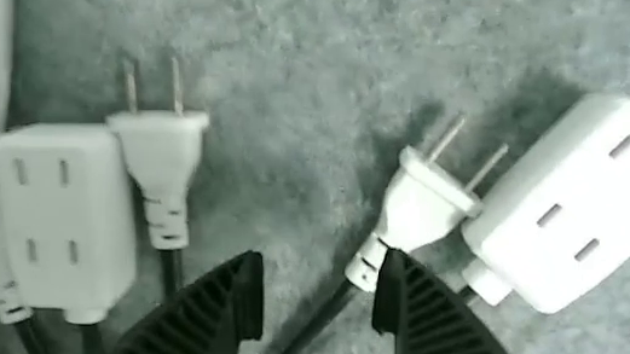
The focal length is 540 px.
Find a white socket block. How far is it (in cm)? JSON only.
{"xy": [62, 179], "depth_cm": 13.7}
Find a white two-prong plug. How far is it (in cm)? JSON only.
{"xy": [161, 140], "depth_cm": 14.4}
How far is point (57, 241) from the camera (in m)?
0.142
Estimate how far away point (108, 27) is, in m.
0.152
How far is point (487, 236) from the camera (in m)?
0.128
